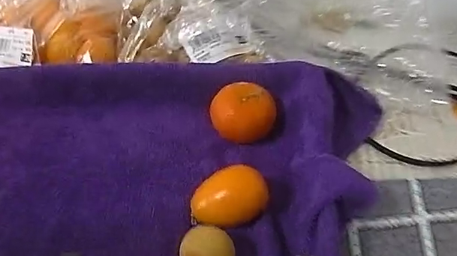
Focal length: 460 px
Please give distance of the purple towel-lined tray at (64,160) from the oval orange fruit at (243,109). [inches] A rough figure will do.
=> 5
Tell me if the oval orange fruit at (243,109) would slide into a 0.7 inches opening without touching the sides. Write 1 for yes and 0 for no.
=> 0
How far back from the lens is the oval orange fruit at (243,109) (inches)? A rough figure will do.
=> 11
